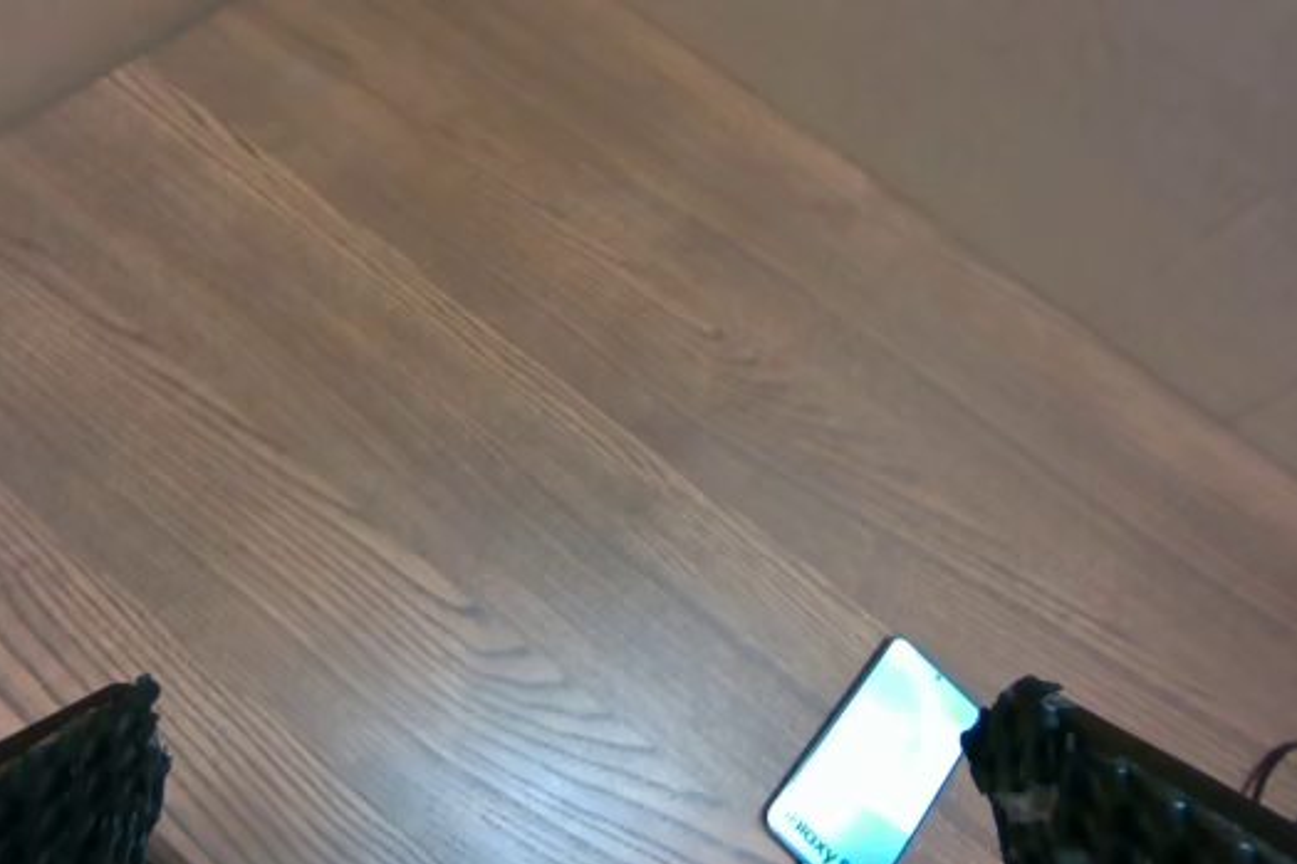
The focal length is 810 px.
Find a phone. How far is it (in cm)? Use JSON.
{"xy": [860, 790], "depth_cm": 48.4}
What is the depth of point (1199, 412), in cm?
68.7
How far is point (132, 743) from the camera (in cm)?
8.8
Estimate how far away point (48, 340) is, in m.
0.50
